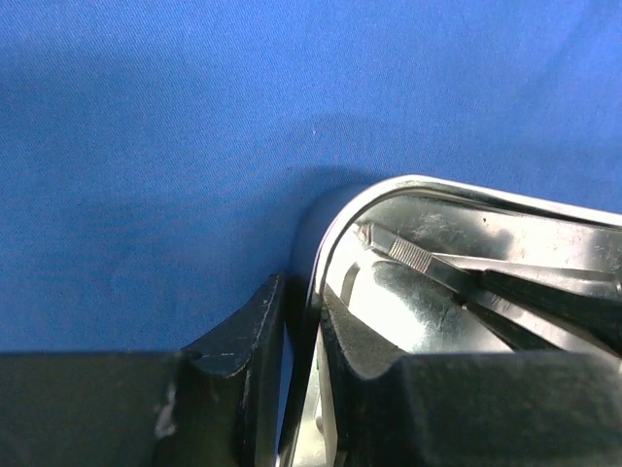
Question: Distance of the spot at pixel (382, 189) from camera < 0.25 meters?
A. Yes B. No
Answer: A

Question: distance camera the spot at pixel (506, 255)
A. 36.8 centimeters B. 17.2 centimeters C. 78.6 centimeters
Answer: B

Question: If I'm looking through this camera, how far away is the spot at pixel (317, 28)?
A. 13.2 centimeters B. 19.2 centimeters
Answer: A

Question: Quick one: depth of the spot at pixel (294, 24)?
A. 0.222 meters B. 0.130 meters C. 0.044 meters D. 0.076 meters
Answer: B

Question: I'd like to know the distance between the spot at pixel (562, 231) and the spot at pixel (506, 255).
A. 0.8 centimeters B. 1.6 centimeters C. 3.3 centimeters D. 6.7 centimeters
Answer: C

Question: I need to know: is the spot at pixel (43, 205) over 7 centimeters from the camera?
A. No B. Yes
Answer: B

